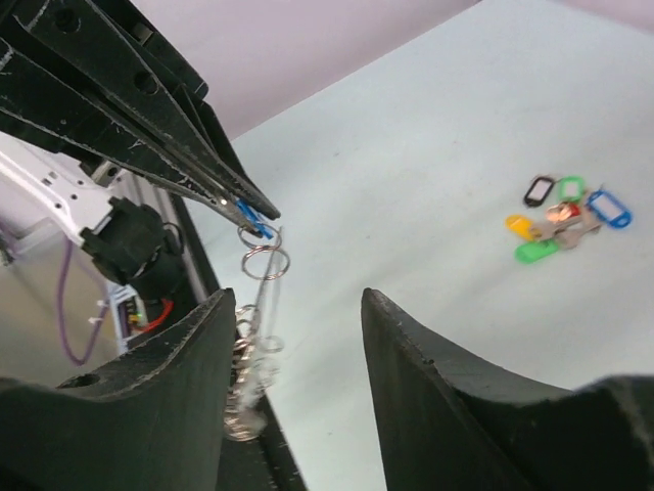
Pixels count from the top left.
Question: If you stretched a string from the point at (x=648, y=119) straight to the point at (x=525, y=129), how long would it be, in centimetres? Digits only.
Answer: 13.5

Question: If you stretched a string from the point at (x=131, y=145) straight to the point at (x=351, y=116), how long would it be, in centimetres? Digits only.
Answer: 58.0

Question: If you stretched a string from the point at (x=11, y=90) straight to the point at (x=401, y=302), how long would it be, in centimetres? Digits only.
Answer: 41.5

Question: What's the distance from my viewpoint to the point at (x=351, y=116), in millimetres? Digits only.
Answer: 717

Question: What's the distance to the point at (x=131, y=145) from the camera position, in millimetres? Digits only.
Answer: 174

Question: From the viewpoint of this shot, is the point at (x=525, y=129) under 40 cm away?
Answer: no

